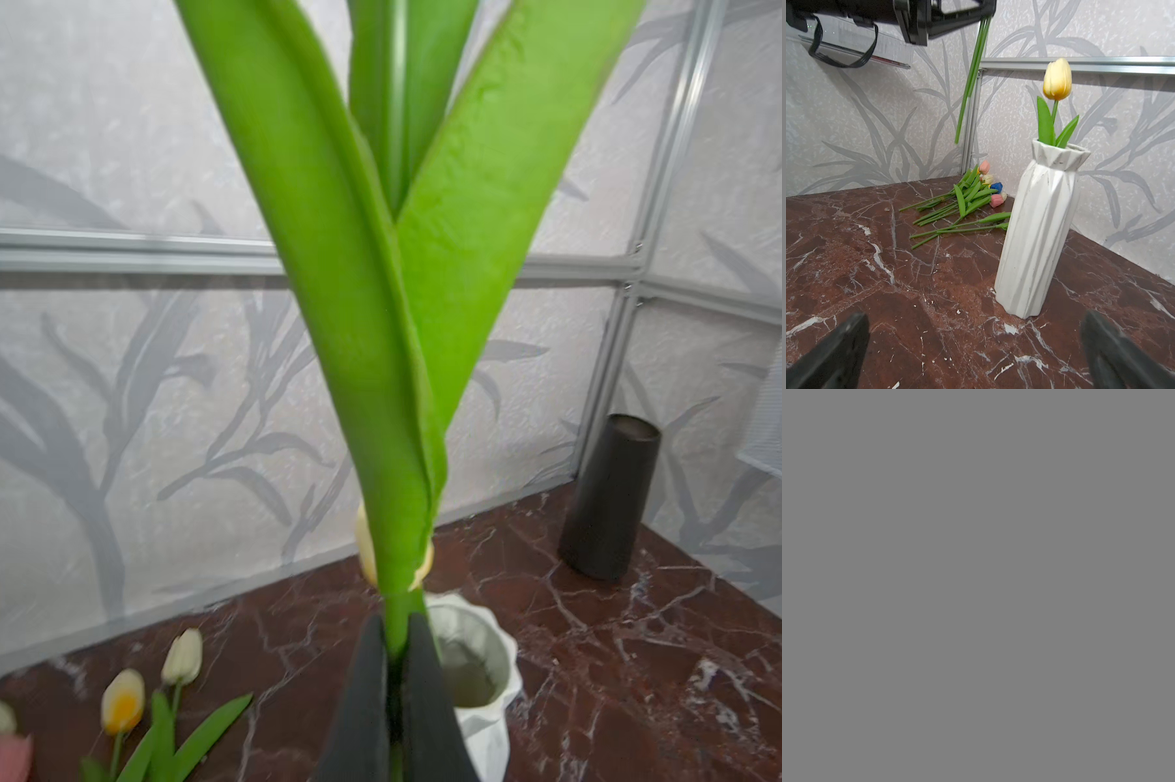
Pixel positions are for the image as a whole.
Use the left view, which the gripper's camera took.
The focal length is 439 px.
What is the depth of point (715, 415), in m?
0.701
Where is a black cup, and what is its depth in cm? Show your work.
Pixel: (609, 499)
Edge pixels: (586, 577), (632, 415)
Size in the image = sqrt((632 - 586)**2 + (577 - 415)**2) = 168 px
Real size ~ 22.3 cm
Distance from the camera = focal length * real size / size in the image = 439 * 22.3 / 168 = 58.3 cm
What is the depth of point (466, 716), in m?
0.203
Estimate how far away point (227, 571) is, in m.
0.575
